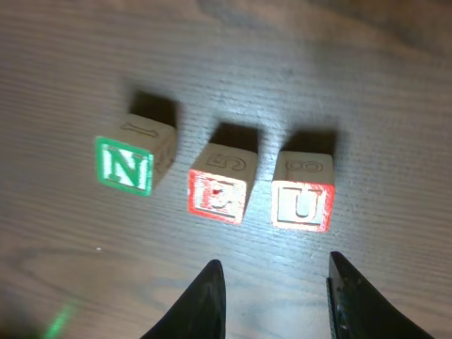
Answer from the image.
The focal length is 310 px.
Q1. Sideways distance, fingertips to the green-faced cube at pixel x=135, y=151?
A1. I'd say 6.5 centimetres to the left.

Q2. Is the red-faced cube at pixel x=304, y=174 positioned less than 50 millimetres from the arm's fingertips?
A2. No.

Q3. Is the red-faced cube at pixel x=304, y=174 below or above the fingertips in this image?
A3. In the image, the red-faced cube at pixel x=304, y=174 is above the fingertips.

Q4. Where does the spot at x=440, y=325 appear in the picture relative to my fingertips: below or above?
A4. In the picture, the spot at x=440, y=325 is below the fingertips.

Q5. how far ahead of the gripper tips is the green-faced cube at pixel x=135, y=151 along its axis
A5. Approximately 6.8 centimetres.

